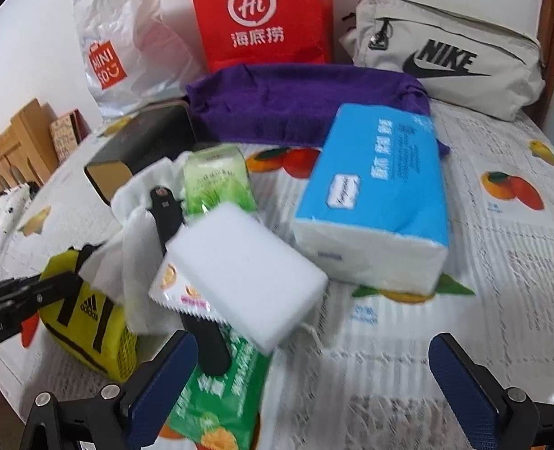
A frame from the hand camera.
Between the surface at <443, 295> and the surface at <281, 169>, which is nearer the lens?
surface at <443, 295>
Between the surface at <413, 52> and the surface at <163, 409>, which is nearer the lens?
surface at <163, 409>
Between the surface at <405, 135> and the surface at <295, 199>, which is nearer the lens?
surface at <405, 135>
